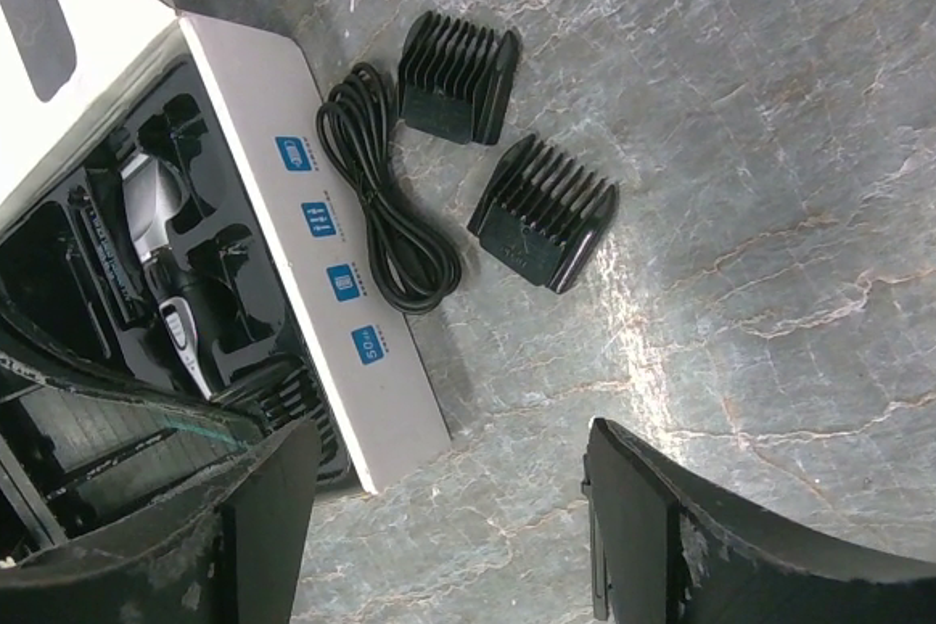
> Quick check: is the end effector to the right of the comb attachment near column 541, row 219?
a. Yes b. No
b. No
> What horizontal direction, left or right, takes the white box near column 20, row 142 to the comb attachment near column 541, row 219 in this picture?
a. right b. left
a. right
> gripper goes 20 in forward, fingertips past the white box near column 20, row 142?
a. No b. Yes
b. Yes
